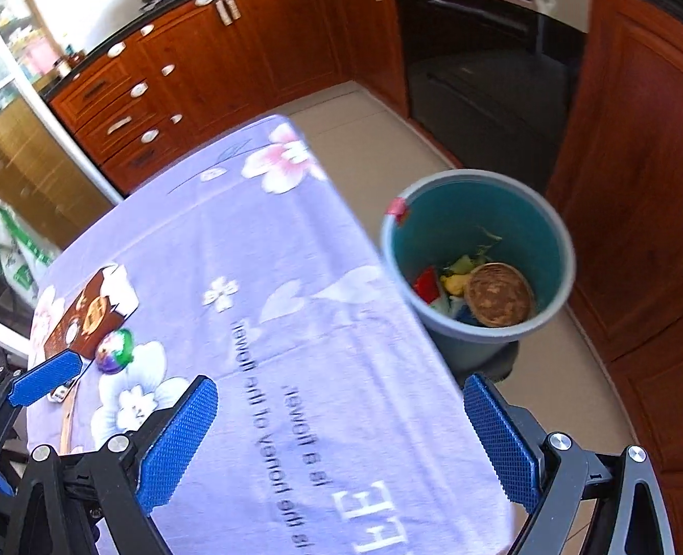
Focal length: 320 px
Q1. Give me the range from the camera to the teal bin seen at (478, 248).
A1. about 484 millimeters

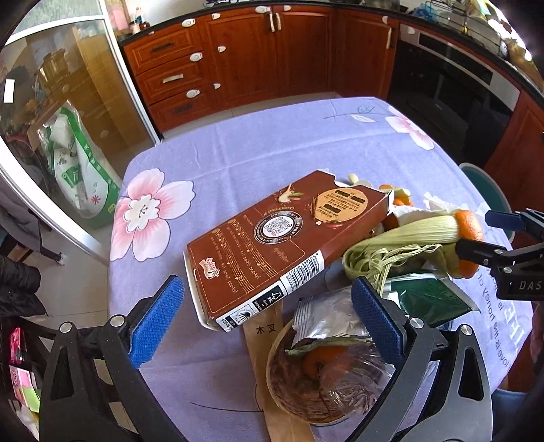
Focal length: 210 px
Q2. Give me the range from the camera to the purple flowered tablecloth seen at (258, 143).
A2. about 313 millimeters

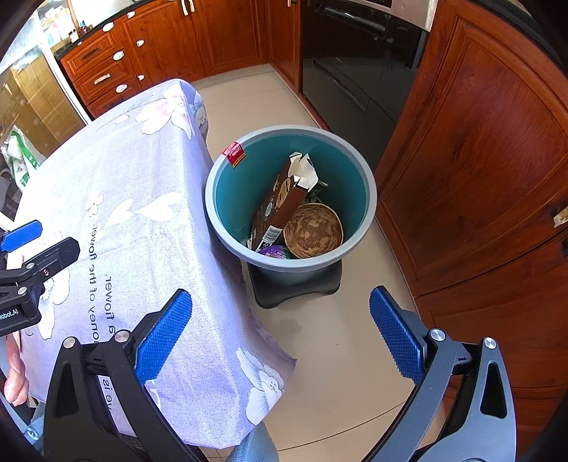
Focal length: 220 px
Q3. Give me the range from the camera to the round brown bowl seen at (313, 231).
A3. about 394 millimeters

